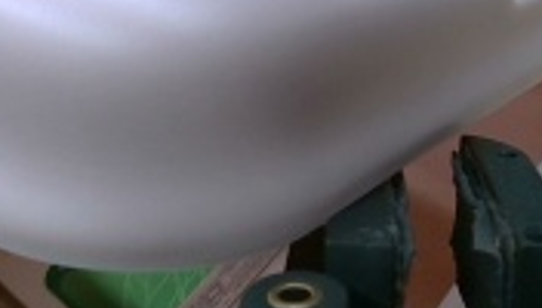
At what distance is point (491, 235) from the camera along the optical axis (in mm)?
81

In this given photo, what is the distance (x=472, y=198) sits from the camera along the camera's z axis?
90 mm

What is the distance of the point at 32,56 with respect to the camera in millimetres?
67

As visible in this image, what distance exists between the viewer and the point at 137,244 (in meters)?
0.072

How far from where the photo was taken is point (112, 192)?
7.0cm

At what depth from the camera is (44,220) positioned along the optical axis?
0.073 metres

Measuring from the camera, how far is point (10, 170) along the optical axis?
0.073m

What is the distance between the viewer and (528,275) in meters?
0.072
